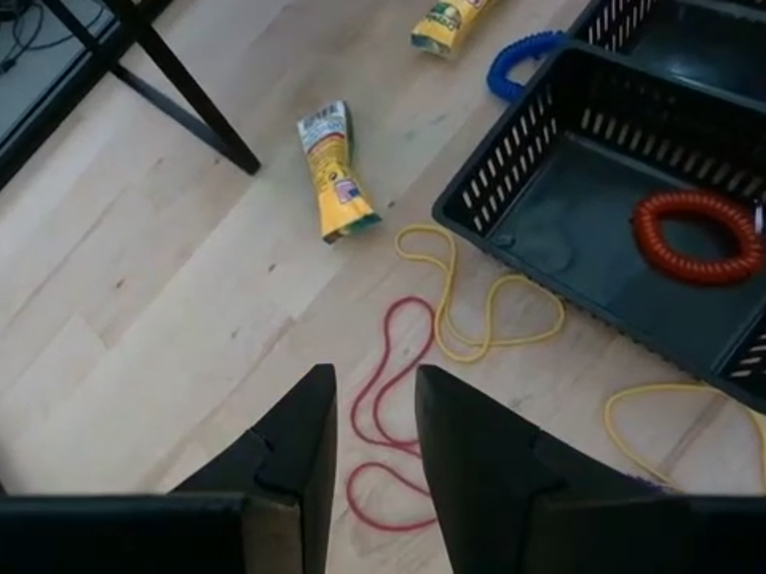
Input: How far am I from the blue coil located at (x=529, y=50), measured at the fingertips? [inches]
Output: 11.3 in.
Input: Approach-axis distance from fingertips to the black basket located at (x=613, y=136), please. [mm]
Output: 187 mm.
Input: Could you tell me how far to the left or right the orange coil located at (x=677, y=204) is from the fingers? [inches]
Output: 6.4 in right.
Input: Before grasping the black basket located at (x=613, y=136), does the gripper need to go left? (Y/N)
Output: N.
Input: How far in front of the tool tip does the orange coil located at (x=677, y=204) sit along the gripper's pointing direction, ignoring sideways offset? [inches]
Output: 6.0 in.
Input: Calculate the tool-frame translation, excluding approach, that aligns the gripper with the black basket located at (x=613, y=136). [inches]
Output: 5.6 in right, then 1.6 in up.
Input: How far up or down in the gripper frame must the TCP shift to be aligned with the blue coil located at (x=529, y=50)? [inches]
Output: 3.4 in up.
